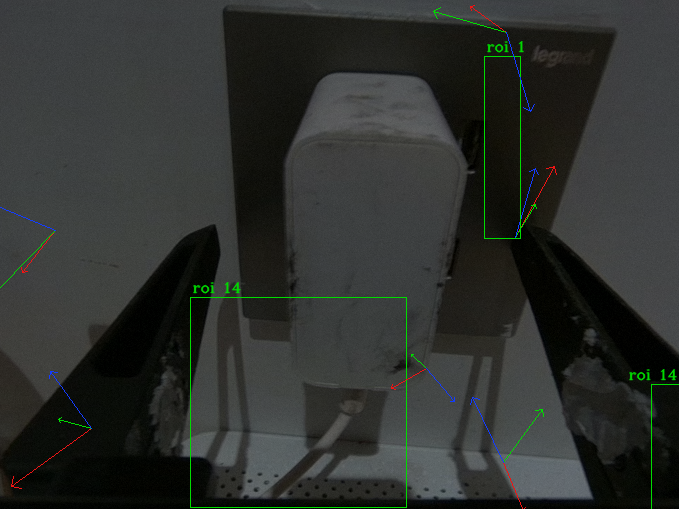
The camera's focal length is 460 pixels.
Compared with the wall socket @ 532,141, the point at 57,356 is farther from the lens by 54 mm.
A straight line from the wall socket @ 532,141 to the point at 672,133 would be 42 mm long.
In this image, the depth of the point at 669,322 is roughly 155 mm.
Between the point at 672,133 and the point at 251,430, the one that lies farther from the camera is the point at 251,430.
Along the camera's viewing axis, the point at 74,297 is 161 mm out.
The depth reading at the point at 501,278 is 143 mm.
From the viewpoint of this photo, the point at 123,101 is 128 mm away.
